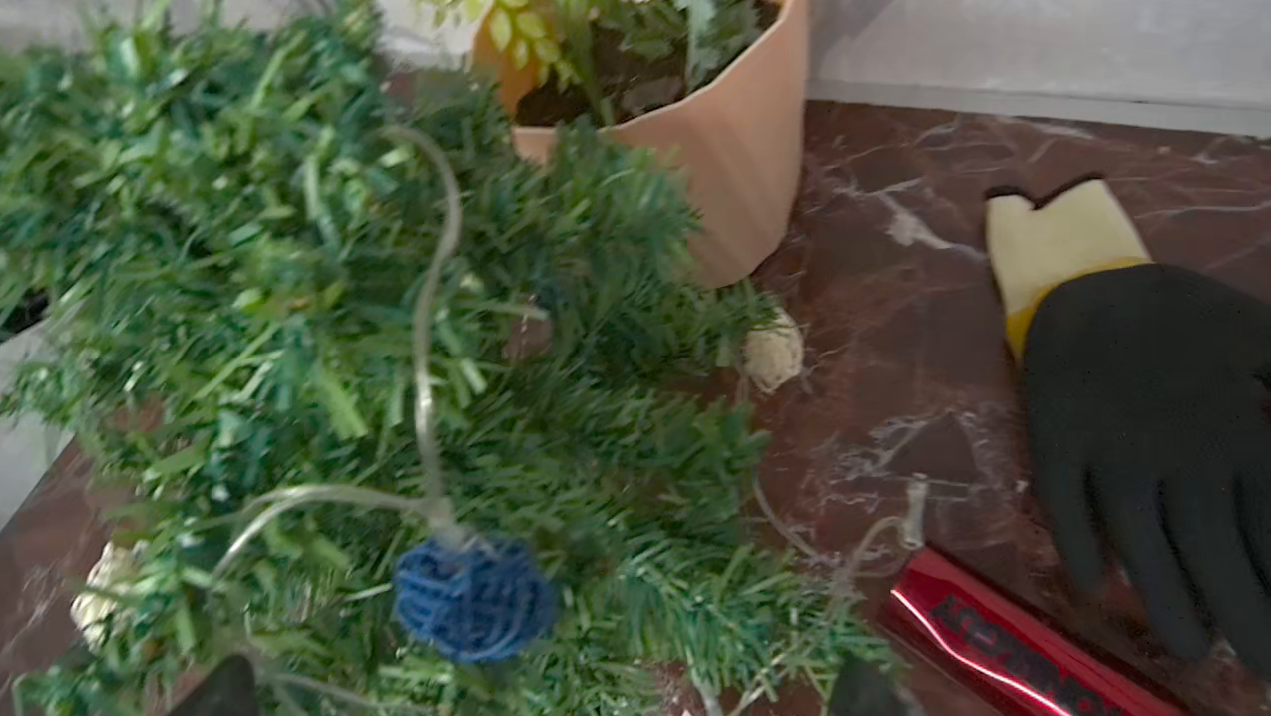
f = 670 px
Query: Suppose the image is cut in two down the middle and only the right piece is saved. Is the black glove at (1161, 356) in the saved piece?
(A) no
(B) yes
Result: (B) yes
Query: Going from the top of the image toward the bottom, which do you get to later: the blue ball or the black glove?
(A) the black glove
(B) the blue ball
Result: (B) the blue ball
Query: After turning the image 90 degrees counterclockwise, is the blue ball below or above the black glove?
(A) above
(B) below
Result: (B) below
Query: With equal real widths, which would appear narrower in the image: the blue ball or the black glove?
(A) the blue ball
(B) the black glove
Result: (B) the black glove
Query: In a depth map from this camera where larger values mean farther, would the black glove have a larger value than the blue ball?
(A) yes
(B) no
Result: (A) yes
